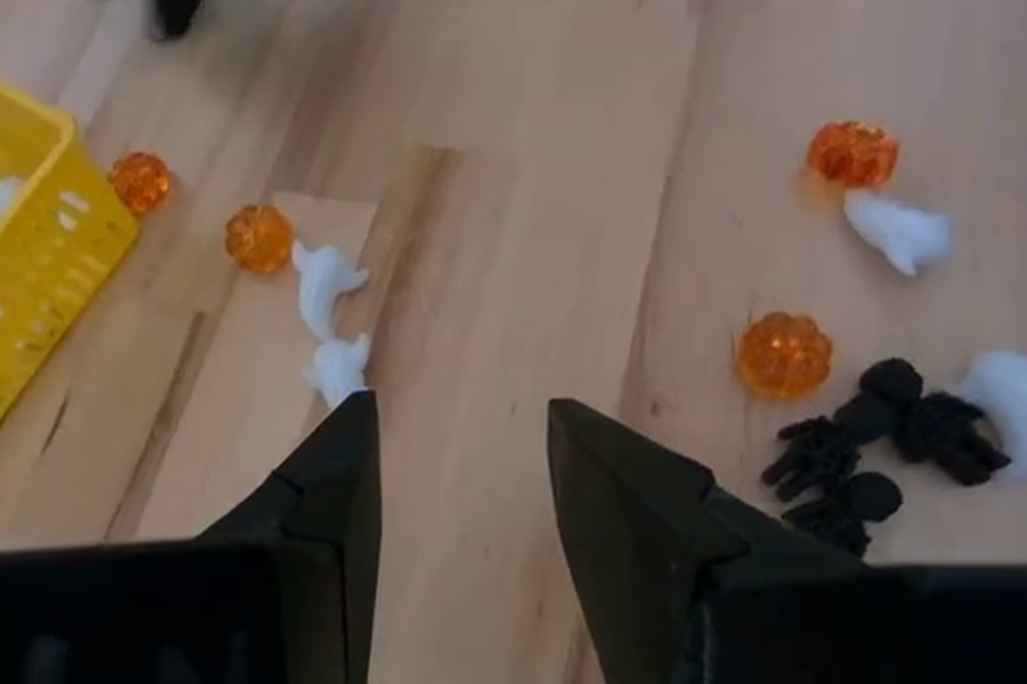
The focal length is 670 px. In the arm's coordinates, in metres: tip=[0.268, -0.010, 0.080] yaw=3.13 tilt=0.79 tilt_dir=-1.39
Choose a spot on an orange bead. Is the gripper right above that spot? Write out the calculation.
Orange bead: pixel (786, 352)
Spot straight below the gripper: (535, 510)
Offset right in the image ≈ 0.070 m
Offset up in the image ≈ 0.037 m
Image right, in the arm's axes = (cos(yaw), sin(yaw)) = (cos(3.13), sin(3.13)) = (-1.000, 0.012)
Image up, in the arm's axes = (-sin(yaw), cos(yaw)) = (-0.012, -1.000)
Move = offset right * image right + offset up * image up = 0.070 * (-1.000, 0.012) + 0.037 * (-0.012, -1.000) = (-0.070, -0.036) m
Target = tip + move = (0.268, -0.010) + (-0.070, -0.036) = (0.198, -0.046) m
Length of the move = sqrt((-0.070)^2 + (-0.036)^2) = 0.079 m
Lined up (within 0.02 m)? 0.079 >= 0.02, so no
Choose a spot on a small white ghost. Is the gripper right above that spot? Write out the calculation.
Small white ghost: pixel (904, 230)
Spot straight below the gripper: (535, 510)
Offset right in the image ≈ 0.104 m
Offset up in the image ≈ 0.068 m
Image right, in the arm's axes = (cos(yaw), sin(yaw)) = (cos(3.13), sin(3.13)) = (-1.000, 0.012)
Image up, in the arm's axes = (-sin(yaw), cos(yaw)) = (-0.012, -1.000)
Move = offset right * image right + offset up * image up = 0.104 * (-1.000, 0.012) + 0.068 * (-0.012, -1.000) = (-0.105, -0.067) m
Target = tip + move = (0.268, -0.010) + (-0.105, -0.067) = (0.163, -0.077) m
Length of the move = sqrt((-0.105)^2 + (-0.067)^2) = 0.125 m
Lined up (within 0.02 m)? 0.125 >= 0.02, so no
